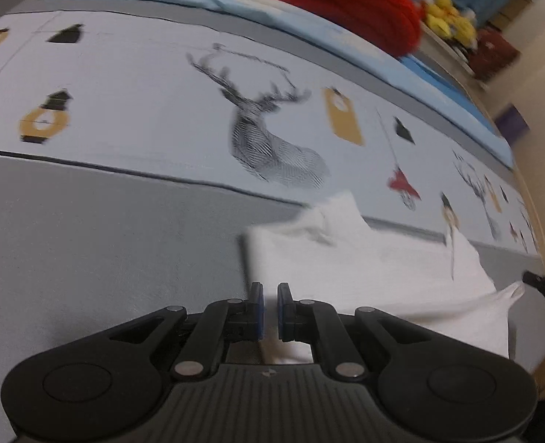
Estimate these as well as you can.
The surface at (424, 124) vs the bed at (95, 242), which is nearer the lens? The bed at (95, 242).
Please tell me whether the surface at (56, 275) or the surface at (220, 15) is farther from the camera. The surface at (220, 15).
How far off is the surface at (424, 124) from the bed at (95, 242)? Around 27.9 inches.
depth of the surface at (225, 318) Around 3.6 inches.
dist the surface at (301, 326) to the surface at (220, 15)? Around 22.2 inches.
